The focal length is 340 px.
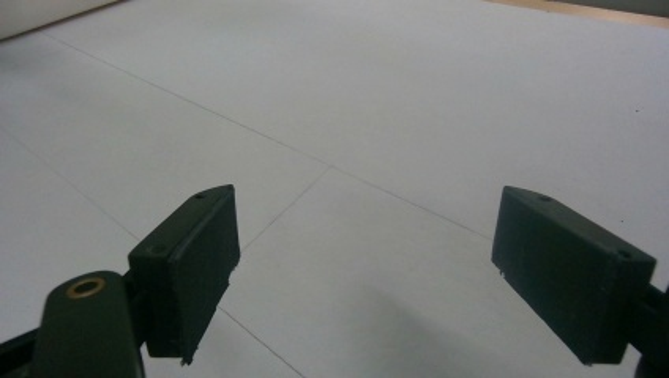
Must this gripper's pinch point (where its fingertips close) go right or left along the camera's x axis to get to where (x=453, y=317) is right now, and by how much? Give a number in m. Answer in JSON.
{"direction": "right", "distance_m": 0.037}

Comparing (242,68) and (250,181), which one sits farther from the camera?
(242,68)

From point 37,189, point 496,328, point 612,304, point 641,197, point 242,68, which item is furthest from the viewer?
point 242,68

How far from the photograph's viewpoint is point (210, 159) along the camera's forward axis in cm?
20.1

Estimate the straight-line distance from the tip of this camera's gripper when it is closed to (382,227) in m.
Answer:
0.05

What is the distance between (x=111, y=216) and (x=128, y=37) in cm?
24.4

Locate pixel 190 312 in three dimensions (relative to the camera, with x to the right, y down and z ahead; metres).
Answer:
(-0.029, 0.025, 0.070)

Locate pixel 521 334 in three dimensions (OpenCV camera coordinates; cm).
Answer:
(7.0, 5.4, 12.6)

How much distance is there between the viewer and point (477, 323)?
13.0cm

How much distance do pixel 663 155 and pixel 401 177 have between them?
147 mm

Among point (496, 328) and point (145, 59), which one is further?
point (145, 59)

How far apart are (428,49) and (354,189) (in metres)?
0.17

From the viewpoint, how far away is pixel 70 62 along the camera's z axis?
0.30 m

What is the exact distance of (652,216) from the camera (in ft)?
0.53

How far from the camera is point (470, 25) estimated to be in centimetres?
31.9

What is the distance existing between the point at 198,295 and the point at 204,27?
0.34 meters

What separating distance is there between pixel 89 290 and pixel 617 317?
9.8 cm

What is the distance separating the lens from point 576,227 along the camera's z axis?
7.2 cm

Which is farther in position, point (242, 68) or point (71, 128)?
point (242, 68)

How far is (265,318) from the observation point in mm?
134

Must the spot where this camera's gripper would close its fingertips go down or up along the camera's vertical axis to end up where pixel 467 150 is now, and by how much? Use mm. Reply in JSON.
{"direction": "up", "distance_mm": 31}

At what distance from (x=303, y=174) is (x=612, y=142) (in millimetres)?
181

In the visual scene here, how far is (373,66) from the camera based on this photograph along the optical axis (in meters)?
0.27

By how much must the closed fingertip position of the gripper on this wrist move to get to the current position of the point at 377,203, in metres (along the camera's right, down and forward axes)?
(0.014, -0.001, 0.060)

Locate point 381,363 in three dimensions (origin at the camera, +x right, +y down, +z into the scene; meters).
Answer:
(0.017, 0.062, 0.121)

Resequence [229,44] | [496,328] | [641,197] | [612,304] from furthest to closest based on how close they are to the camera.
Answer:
1. [229,44]
2. [641,197]
3. [496,328]
4. [612,304]

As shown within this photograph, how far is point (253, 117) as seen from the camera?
0.750 ft
